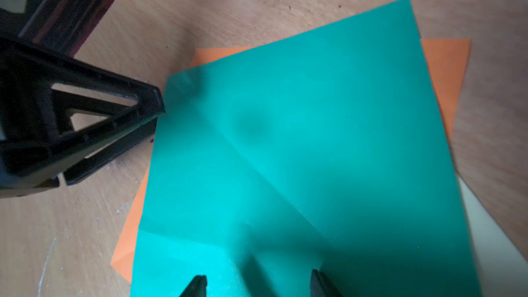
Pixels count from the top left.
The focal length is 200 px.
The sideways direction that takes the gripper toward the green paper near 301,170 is right.
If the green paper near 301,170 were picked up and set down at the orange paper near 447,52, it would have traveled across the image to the right.
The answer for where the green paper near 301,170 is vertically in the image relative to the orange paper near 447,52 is down.
